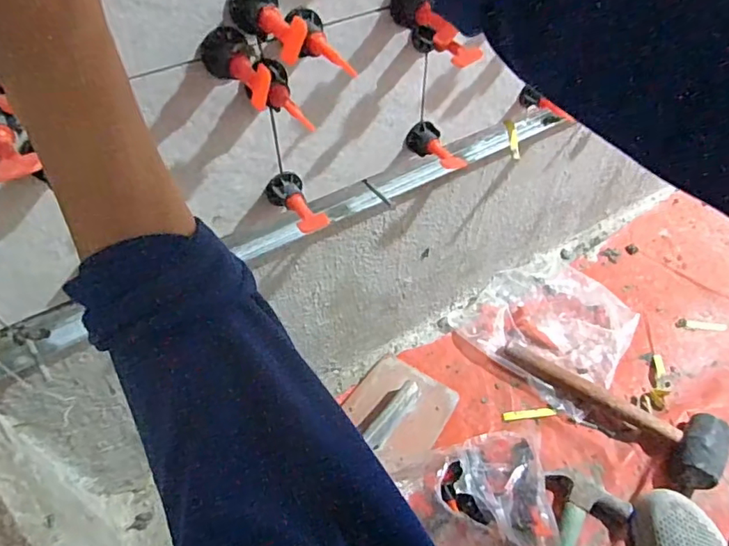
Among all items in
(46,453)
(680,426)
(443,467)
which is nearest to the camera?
(46,453)

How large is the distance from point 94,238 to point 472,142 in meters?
0.45

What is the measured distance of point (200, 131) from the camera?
1.322 ft

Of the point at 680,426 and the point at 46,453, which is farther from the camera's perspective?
the point at 680,426

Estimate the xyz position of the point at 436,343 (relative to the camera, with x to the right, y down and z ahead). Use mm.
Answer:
(119, 116, 843)

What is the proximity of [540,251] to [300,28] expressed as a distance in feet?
2.26

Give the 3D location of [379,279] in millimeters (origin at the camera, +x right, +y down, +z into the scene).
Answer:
(22, 11, 696)

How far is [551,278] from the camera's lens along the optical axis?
0.90 metres

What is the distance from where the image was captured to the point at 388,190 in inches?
23.17

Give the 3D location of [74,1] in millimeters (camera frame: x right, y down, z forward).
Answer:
(-112, -105, 228)

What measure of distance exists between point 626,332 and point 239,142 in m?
0.70

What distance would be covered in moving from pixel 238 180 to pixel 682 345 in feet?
2.51

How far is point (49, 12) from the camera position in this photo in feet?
0.74

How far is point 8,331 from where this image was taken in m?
0.42

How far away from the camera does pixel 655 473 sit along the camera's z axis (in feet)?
2.30

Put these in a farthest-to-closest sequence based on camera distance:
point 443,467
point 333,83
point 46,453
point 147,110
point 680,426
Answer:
point 680,426, point 443,467, point 46,453, point 333,83, point 147,110

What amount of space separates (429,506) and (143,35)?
58.2 centimetres

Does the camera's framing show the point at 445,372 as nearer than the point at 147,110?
No

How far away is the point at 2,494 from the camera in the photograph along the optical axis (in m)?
0.39

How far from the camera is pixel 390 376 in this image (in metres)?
0.80

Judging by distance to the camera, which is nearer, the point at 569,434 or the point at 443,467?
the point at 443,467

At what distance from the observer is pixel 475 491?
62.2 cm

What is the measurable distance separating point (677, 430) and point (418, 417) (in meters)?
0.36
